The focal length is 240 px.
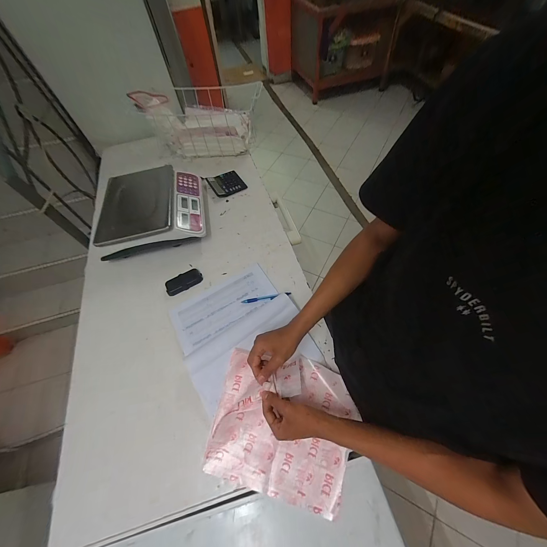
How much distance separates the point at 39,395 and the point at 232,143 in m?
1.699

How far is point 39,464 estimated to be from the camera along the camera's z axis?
3.707ft

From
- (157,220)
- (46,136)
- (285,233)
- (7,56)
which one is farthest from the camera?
(46,136)

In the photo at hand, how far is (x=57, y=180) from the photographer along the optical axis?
1.182 m

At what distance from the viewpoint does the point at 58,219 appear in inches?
37.29

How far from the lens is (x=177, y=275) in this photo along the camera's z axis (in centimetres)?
75.4

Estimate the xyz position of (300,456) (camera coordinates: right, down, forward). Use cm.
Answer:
(5.4, 37.7, 50.0)

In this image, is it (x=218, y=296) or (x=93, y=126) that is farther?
(x=93, y=126)

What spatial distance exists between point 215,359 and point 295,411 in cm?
22.7

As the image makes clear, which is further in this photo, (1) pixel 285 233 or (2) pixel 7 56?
(2) pixel 7 56

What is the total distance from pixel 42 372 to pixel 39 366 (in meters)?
0.045

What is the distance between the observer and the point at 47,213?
2.995 feet

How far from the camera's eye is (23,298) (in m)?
1.432

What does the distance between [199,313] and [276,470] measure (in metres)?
0.406

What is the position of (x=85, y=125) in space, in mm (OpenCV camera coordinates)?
(-910, -720, 1167)

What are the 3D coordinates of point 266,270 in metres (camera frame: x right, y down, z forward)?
(-0.024, -0.010, 0.754)

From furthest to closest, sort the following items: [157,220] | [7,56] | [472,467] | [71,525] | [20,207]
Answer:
[20,207] > [7,56] > [157,220] > [71,525] > [472,467]

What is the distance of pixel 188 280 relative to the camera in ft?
2.409

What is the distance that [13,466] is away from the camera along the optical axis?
1077 mm

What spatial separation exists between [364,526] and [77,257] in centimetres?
170.4

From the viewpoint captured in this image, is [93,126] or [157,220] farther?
[93,126]

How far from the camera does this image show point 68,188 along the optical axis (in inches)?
48.65

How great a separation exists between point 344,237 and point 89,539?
1788mm
